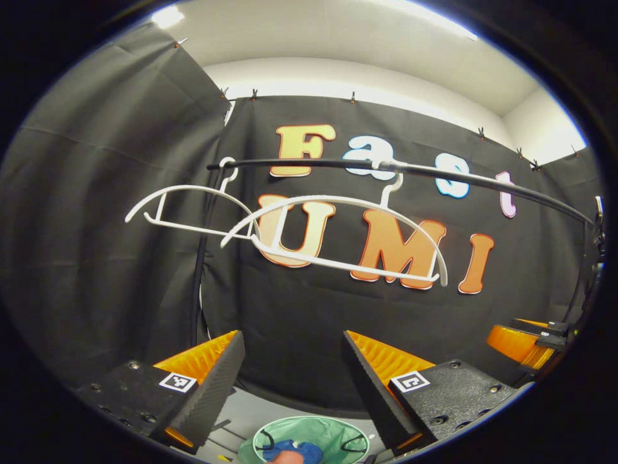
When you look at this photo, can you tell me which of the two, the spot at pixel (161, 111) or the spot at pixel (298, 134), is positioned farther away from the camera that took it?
the spot at pixel (298, 134)
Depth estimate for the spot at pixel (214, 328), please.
~84.6 centimeters
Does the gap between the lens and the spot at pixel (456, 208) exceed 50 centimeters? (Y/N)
Y
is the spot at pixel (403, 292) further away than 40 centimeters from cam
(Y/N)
Y
